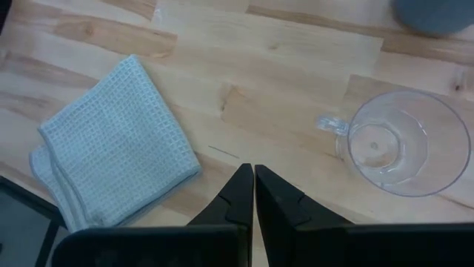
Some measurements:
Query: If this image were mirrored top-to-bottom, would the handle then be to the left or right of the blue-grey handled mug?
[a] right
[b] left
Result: b
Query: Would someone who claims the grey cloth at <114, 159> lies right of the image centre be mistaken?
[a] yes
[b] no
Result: a
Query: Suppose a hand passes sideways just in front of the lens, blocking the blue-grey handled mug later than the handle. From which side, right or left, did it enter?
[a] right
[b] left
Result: b
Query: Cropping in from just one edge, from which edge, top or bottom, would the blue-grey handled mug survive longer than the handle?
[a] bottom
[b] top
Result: a
